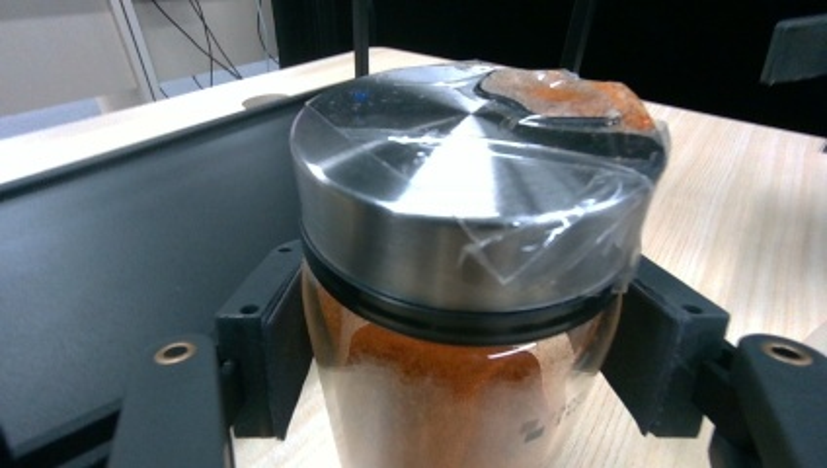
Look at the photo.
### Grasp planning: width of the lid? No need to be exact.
Around 5 cm.

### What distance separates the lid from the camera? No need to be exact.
Around 6 cm.

